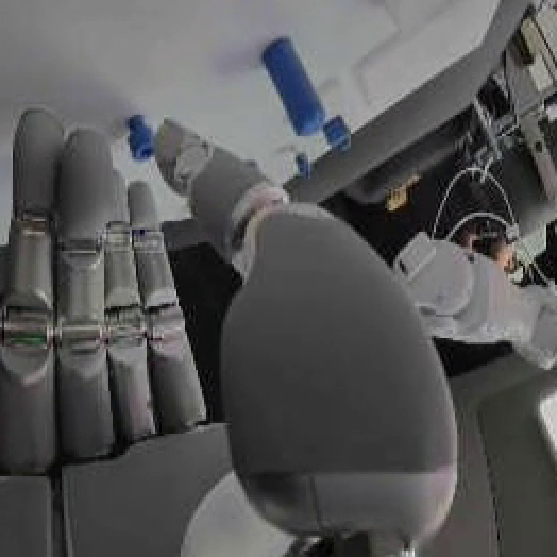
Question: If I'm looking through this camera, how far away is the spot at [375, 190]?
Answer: About 58.1 inches

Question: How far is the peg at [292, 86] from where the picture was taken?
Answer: About 4.7 inches

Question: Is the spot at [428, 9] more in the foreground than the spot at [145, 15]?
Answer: Nope

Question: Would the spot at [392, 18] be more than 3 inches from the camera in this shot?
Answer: Yep

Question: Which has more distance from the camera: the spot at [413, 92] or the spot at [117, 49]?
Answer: The spot at [413, 92]

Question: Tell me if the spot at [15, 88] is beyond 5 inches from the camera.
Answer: Nope

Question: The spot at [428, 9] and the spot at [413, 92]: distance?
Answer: About 7.7 inches

